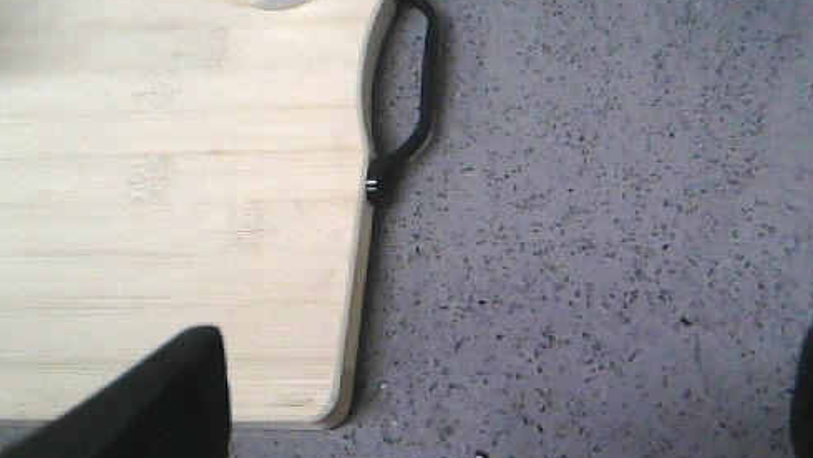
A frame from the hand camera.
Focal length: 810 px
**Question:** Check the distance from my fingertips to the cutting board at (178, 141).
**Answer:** 24.6 cm

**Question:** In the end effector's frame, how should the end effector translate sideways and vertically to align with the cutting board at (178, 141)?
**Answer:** left by 13.2 cm, down by 3.5 cm

